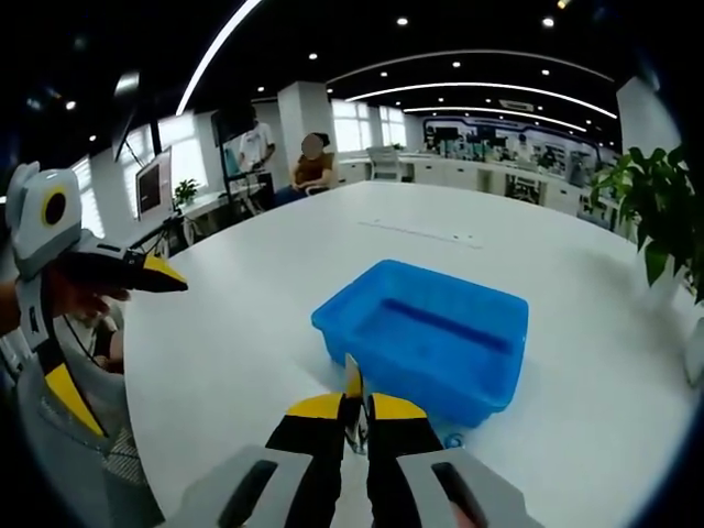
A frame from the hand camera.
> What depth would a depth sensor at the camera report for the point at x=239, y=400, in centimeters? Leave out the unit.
17.5
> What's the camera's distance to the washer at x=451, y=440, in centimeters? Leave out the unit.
13.2
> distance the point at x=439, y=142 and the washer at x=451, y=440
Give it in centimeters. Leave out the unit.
481.9
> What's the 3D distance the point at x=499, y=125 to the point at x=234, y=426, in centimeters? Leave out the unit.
606.1
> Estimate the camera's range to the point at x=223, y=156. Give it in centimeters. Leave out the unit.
144.1
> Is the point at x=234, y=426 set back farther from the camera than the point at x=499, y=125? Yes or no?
no
